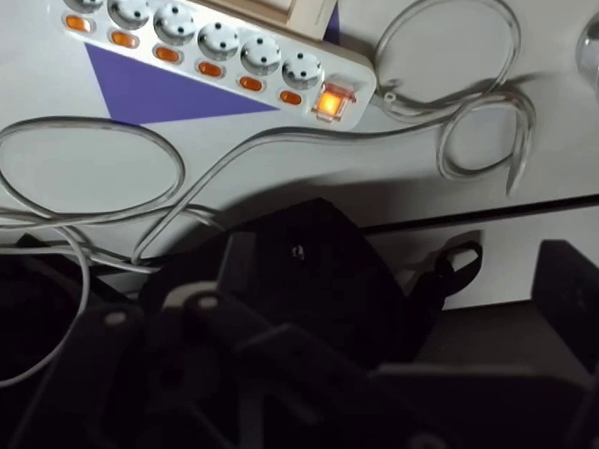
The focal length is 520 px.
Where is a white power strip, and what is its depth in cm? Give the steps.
Position in the image: (306, 77)
Edges: (195, 79), (219, 11)
Apparent span = sqrt((219 - 195)**2 + (79 - 11)**2) = 72 px
Actual span ~ 7.1 cm
Distance from the camera = focal length * actual span / apparent span = 520 * 7.1 / 72 = 51.3 cm
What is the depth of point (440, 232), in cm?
66.9
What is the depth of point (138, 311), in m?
0.110
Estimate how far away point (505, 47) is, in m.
0.533
